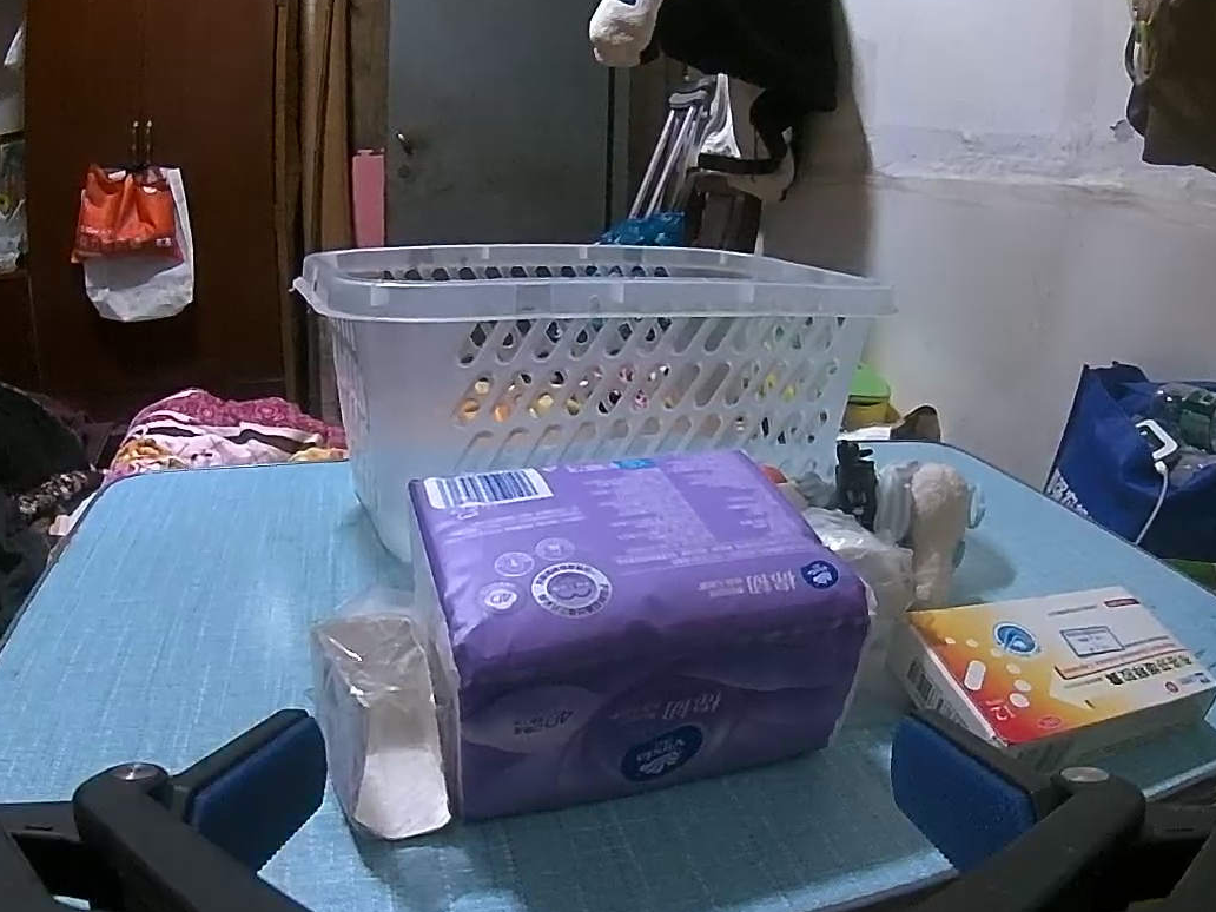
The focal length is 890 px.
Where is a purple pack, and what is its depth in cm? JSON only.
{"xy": [629, 626], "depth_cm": 22.2}
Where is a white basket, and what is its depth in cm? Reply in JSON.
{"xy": [473, 359], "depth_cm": 34.6}
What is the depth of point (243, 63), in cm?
200.3
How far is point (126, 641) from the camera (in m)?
0.306
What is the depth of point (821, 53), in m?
1.348
